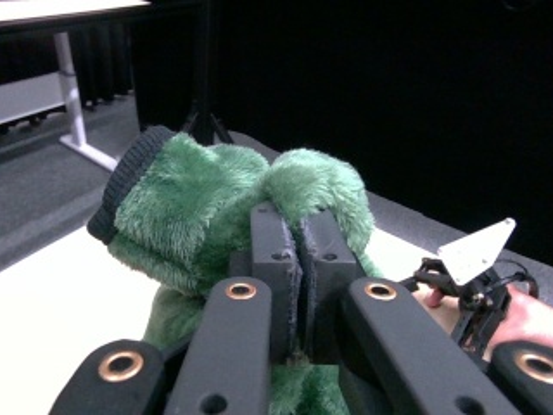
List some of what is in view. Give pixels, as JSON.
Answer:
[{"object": "toy", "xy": [201, 208]}, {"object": "dark knitted cuff", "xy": [123, 178]}]

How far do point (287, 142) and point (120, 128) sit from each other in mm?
1079

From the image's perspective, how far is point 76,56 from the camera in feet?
6.76

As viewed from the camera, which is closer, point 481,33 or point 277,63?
point 481,33

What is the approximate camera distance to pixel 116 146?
198.4 cm

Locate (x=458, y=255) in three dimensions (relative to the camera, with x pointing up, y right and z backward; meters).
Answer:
(-0.052, 0.198, -0.420)

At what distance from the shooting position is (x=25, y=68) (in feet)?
5.50

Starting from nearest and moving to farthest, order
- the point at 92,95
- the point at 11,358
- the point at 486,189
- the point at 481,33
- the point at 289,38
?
1. the point at 11,358
2. the point at 481,33
3. the point at 486,189
4. the point at 289,38
5. the point at 92,95

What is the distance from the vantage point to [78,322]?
0.42 m

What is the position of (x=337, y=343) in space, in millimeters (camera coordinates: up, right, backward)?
(-29, 13, -81)

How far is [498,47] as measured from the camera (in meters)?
1.08

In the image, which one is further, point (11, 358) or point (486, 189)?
point (486, 189)

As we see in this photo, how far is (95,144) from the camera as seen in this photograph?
1.96 meters

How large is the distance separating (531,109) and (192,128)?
4.365 feet

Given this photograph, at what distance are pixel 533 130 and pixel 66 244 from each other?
4.072 feet

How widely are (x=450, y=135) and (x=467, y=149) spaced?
2.75 inches

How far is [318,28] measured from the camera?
1.34 metres

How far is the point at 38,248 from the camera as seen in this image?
1339mm
